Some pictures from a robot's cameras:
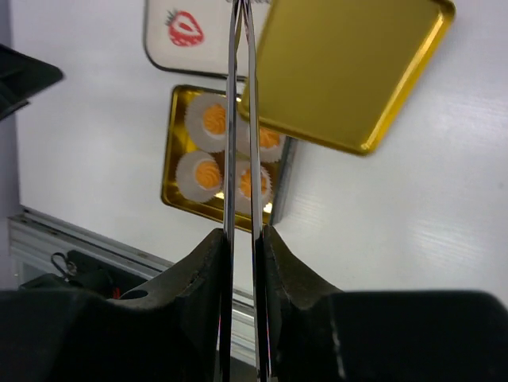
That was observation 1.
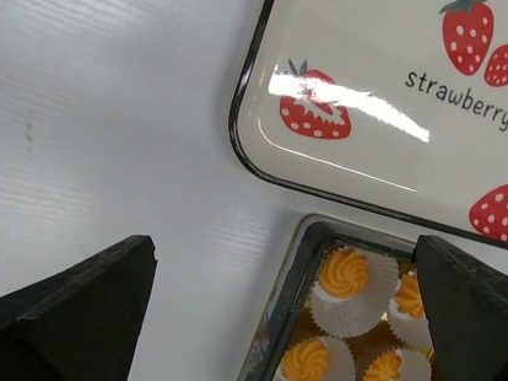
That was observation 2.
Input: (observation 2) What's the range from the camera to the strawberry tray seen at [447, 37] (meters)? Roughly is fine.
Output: 0.35 metres
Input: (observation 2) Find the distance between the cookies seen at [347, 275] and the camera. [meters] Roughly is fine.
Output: 0.37 metres
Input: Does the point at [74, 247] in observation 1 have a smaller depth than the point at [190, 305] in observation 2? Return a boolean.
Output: false
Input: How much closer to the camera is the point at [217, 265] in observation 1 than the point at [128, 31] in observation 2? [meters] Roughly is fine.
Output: 0.19 metres
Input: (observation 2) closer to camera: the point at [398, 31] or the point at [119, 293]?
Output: the point at [119, 293]
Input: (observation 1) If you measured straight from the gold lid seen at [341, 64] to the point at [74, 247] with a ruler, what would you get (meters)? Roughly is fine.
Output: 0.59 metres
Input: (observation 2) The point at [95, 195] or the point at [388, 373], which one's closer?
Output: the point at [95, 195]
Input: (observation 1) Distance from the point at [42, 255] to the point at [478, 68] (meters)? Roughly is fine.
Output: 0.82 metres
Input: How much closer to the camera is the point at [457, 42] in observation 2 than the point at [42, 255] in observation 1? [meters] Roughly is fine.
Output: 0.32 metres
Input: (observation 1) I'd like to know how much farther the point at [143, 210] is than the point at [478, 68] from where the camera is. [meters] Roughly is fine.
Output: 0.21 metres
